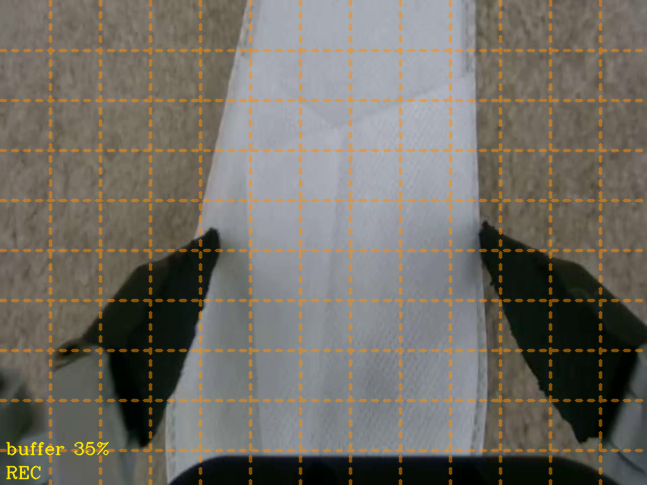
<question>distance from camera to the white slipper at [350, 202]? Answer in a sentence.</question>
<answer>The distance between the lens and the white slipper at [350, 202] is 129 mm.</answer>
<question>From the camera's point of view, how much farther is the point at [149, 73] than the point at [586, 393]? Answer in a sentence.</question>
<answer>The point at [149, 73] sits deeper in the scene than the point at [586, 393], by 57 mm.</answer>
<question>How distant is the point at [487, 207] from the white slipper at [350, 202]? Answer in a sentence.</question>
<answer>Going straight from the white slipper at [350, 202] to the point at [487, 207] covers 52 mm.</answer>
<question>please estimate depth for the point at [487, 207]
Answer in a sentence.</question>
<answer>The range from the camera to the point at [487, 207] is 125 mm.</answer>
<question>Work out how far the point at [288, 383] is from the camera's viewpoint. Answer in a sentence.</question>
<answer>From the viewpoint of this photo, the point at [288, 383] is 125 mm away.</answer>
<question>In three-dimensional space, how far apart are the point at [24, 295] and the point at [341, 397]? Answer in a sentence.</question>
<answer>Measured point to point, the point at [24, 295] and the point at [341, 397] are 129 mm apart.</answer>
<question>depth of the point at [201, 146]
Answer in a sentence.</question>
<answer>The depth of the point at [201, 146] is 134 mm.</answer>
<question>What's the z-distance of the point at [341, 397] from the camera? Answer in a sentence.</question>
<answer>In this image, the depth of the point at [341, 397] is roughly 123 mm.</answer>
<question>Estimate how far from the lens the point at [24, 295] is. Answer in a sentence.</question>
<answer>Relative to the camera, the point at [24, 295] sits at a depth of 130 mm.</answer>
